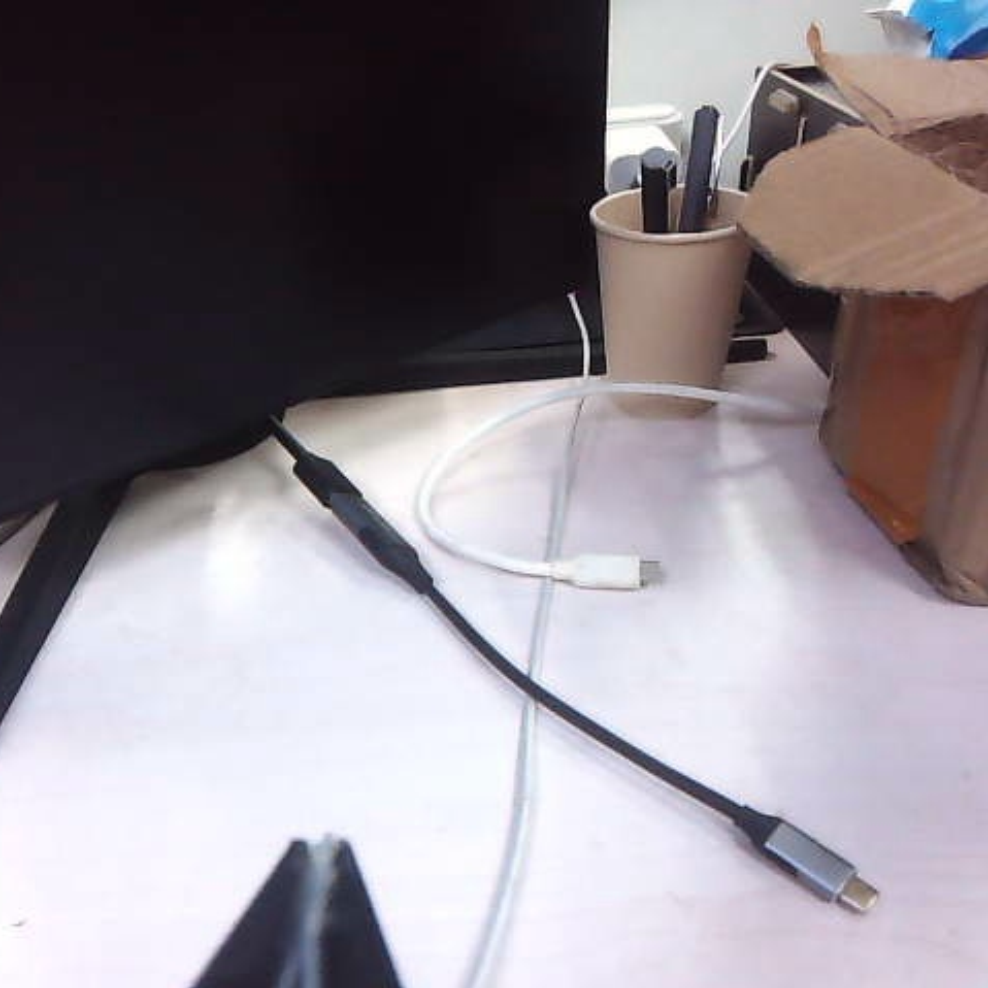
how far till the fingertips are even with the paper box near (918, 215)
21.0 centimetres from the fingertips.
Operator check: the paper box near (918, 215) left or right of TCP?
Going by the photo, right.
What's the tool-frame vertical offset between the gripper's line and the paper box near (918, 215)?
Looks like 2.0 centimetres up.
